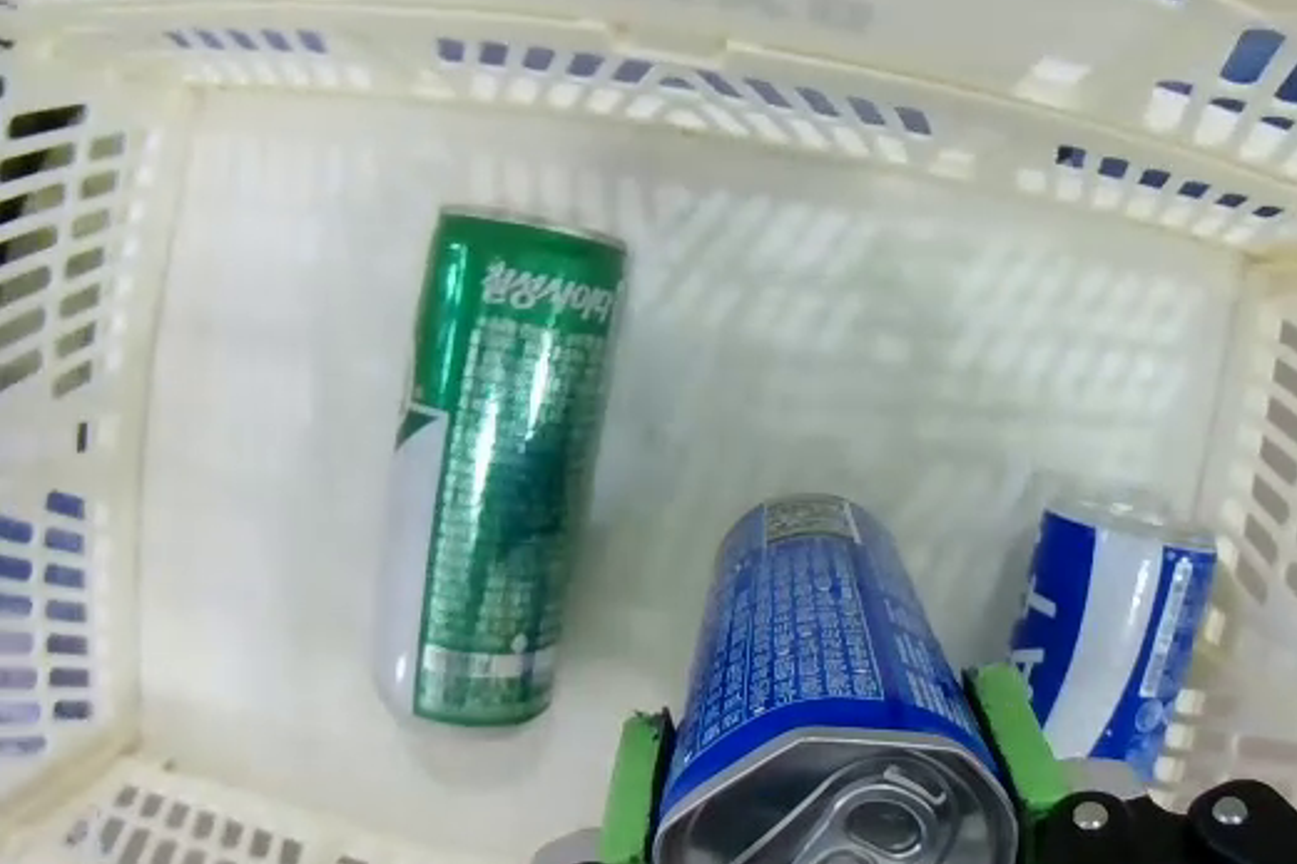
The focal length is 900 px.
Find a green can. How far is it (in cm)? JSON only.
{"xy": [499, 434], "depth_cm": 20.9}
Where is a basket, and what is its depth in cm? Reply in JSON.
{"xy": [1101, 160], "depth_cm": 20.1}
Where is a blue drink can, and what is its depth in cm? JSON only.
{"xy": [835, 827], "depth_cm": 10.0}
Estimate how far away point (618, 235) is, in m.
0.25
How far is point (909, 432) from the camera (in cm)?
26.3
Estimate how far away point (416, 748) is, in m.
0.26
